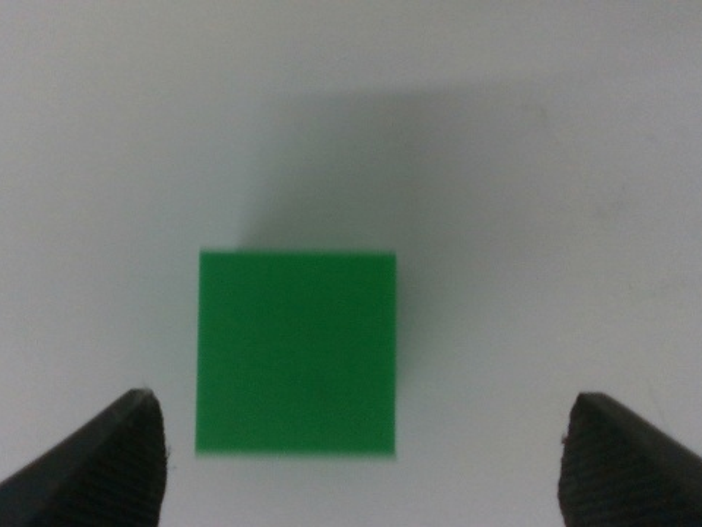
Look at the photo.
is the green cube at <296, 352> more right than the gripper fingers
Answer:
nope
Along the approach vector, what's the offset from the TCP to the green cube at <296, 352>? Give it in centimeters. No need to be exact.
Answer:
5 centimeters or so.
